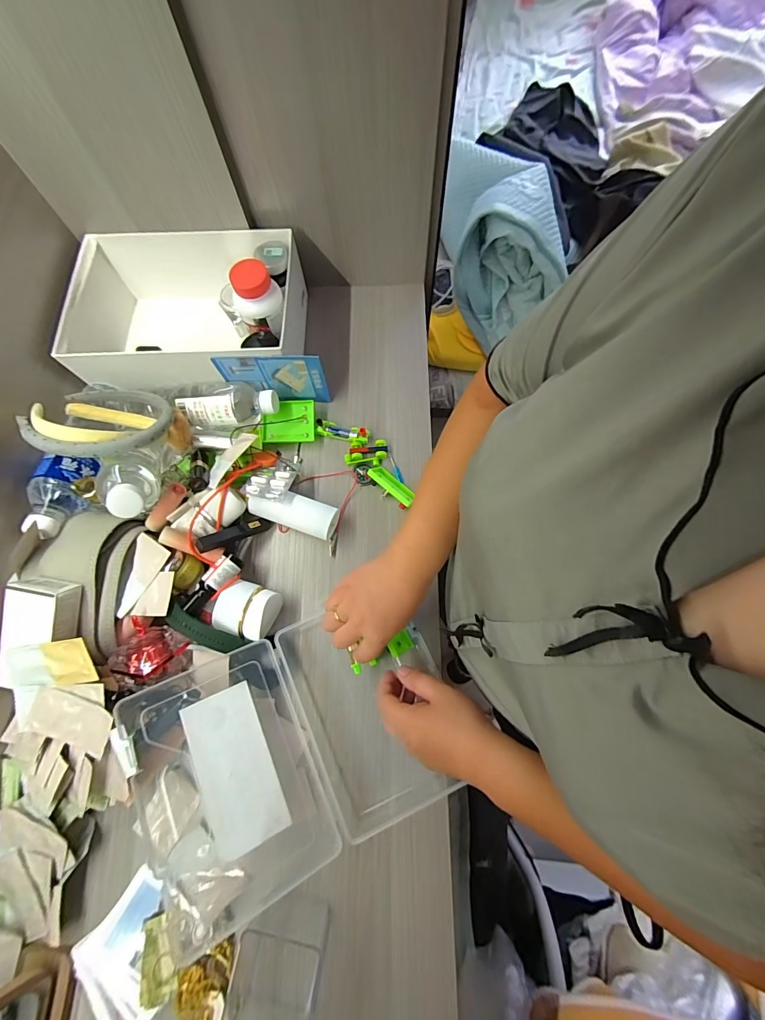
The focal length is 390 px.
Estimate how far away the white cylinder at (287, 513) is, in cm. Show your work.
Endpoints: (247, 496), (336, 528)
Physical size: about 12.5 cm
Size in pixels = sqrt((336 - 247)^2 + (528 - 496)^2) = 95 px
Distance = focal length * physical size / size in pixels = 390 * 12.5 / 95 = 51.3 cm
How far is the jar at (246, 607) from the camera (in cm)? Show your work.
Endpoints: (215, 599), (276, 621)
Physical size: about 7.9 cm
Size in pixels = sqrt((276 - 215)^2 + (621 - 599)^2) = 65 px
Distance = focal length * physical size / size in pixels = 390 * 7.9 / 65 = 47.4 cm
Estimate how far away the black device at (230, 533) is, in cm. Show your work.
Endpoints: (198, 551), (264, 519)
Physical size: about 9.3 cm
Size in pixels = sqrt((264 - 198)^2 + (551 - 519)^2) = 73 px
Distance = focal length * physical size / size in pixels = 390 * 9.3 / 73 = 49.7 cm
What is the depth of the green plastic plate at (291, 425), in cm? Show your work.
Endpoints: (260, 424), (316, 424)
Physical size: about 8.0 cm
Size in pixels = 316 - 260 = 56 px
Distance = focal length * physical size / size in pixels = 390 * 8.0 / 56 = 55.7 cm
